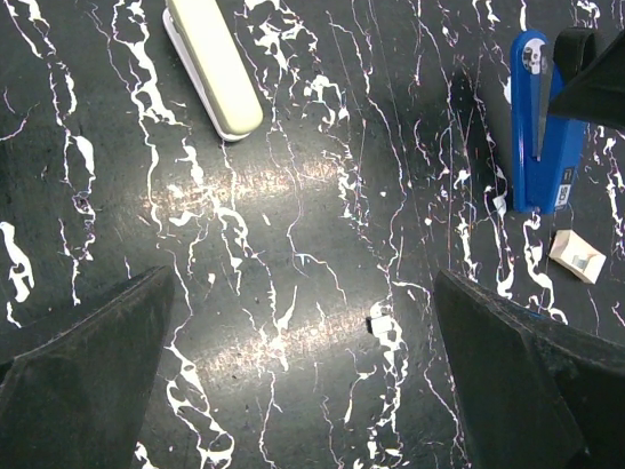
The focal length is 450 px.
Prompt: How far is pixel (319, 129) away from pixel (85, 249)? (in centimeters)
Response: Roughly 19.4 centimetres.

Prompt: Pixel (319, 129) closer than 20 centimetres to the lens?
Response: No.

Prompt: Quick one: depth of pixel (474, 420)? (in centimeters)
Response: Estimated at 11.7 centimetres.

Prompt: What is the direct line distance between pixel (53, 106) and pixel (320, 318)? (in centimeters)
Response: I'd say 24.4 centimetres.

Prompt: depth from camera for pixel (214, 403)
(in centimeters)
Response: Close to 32.8 centimetres.

